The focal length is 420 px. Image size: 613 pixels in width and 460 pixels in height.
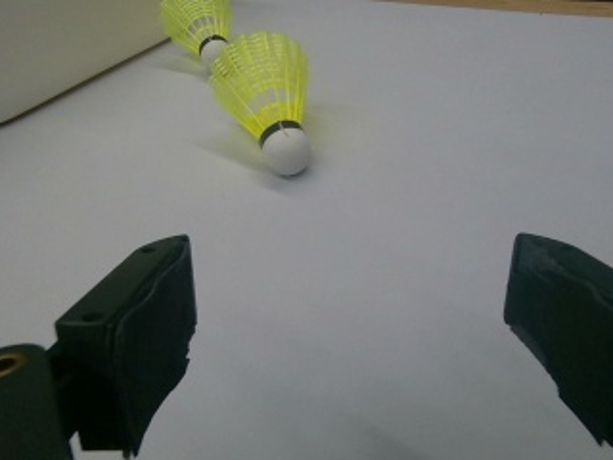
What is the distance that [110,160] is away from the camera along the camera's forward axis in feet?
0.921

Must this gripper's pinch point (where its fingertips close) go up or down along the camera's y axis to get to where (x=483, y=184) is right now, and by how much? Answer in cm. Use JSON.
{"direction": "up", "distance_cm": 3.0}

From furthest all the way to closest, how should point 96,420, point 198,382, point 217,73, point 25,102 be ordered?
point 25,102
point 217,73
point 198,382
point 96,420

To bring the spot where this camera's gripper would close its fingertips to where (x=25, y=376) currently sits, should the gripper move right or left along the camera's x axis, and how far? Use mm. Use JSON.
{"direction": "left", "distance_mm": 51}

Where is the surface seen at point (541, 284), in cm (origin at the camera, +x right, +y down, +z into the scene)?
(4.7, 1.1, 8.1)

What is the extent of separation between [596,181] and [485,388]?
13.4 centimetres

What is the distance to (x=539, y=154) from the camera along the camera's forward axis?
22.8 centimetres

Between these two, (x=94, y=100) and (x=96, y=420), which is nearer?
(x=96, y=420)

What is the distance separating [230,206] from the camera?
0.229 metres

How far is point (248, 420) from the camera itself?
144 millimetres

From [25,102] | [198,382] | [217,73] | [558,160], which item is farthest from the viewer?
[25,102]

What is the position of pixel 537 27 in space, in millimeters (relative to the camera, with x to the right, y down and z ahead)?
(196, -171, 346)

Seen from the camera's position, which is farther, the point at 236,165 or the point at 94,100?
the point at 94,100

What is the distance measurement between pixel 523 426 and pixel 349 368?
0.195ft

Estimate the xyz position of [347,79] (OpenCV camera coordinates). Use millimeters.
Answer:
(32, -116, 320)

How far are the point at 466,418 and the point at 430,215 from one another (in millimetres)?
98

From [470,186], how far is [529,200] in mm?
29

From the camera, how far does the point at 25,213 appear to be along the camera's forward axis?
25.0 cm

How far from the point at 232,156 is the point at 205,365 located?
14.2 centimetres

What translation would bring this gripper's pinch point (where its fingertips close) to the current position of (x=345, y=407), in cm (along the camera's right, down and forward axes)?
(0.2, 5.5, 3.1)

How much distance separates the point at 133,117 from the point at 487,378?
0.977ft

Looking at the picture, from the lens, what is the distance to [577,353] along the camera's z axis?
72mm

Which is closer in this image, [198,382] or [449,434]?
[449,434]

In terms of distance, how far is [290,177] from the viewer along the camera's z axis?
240 mm

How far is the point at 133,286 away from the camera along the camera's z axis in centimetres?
7.4

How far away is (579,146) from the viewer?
228 millimetres

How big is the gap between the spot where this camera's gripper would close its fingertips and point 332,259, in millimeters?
80
